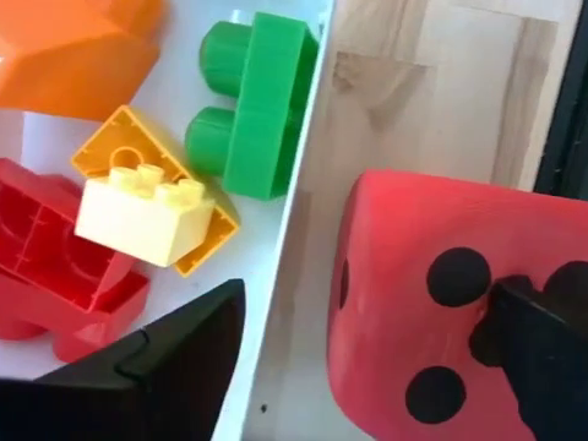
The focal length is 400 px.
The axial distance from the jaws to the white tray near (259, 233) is 7 cm.
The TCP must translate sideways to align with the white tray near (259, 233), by 4 cm left.
